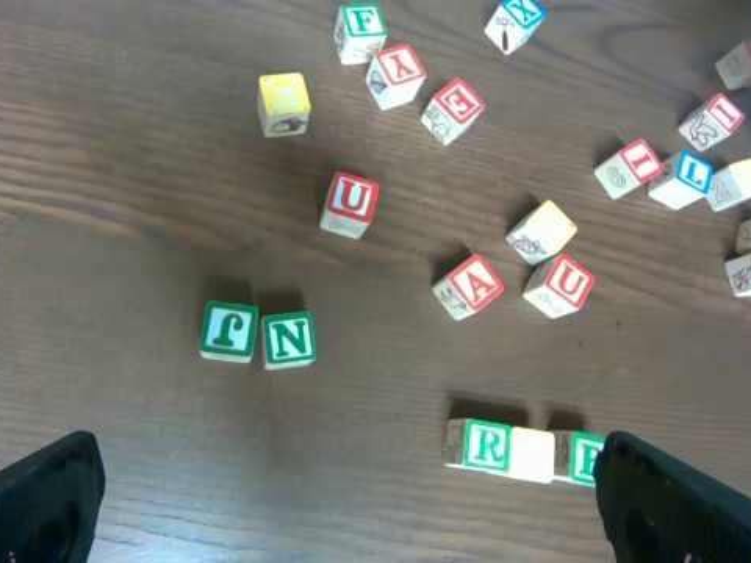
- TCP lateral offset to the red-lettered cube located at (471, 286): Right: 8.3 cm
- the skewed yellow cube located at (283, 99) offset left or right: Left: 4.1 cm
- the red-lettered cube located at (471, 286) depth estimate: 33.1 cm
- the skewed yellow cube located at (283, 99) depth (from camera): 34.1 cm
